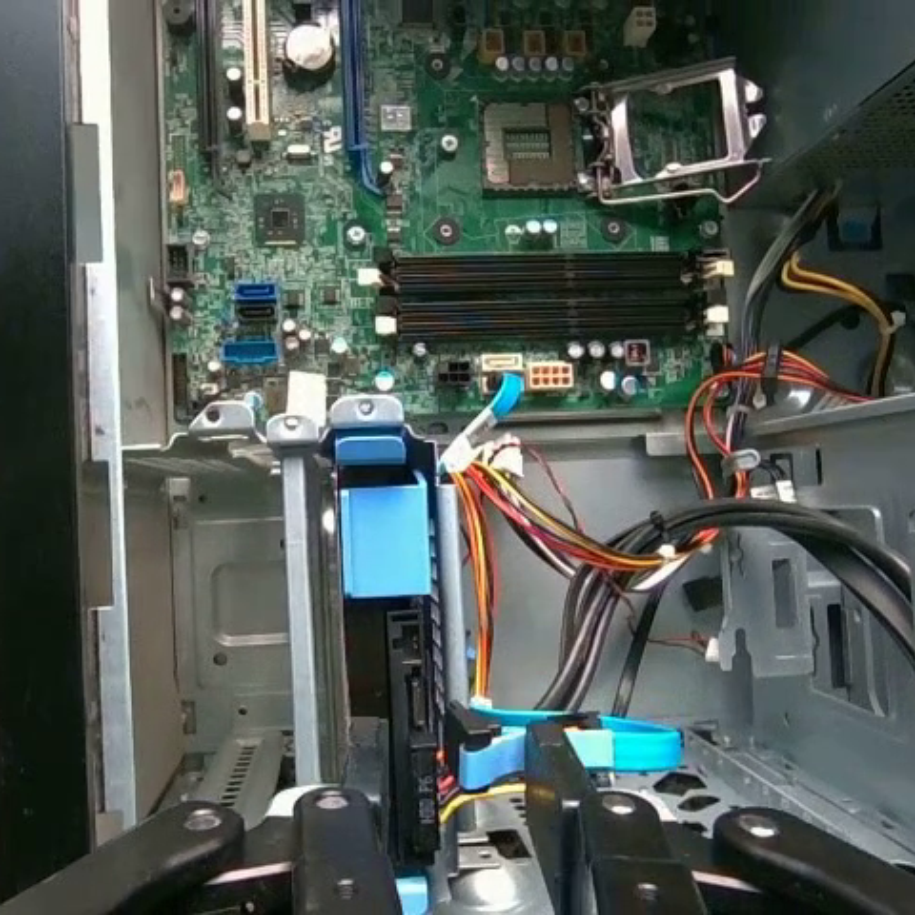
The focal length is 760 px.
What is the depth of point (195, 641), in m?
0.33
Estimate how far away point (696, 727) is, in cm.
34.4
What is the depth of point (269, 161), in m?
0.33
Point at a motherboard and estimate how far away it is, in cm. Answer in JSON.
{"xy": [391, 220], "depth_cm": 33.1}
